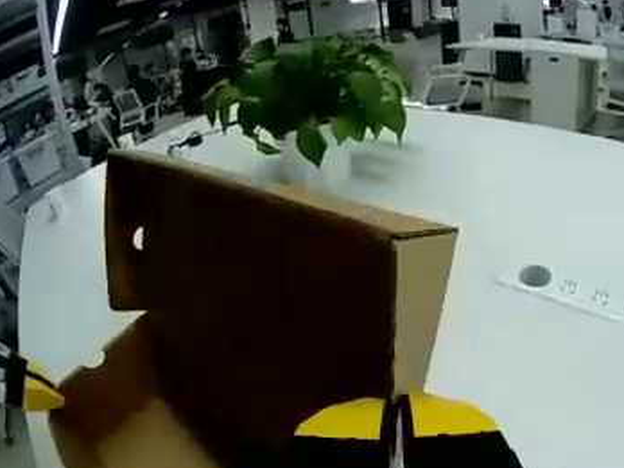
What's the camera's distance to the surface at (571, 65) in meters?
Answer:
2.14 metres
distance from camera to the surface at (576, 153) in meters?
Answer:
0.64 metres
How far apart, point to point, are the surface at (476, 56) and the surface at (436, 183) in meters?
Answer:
4.43 metres
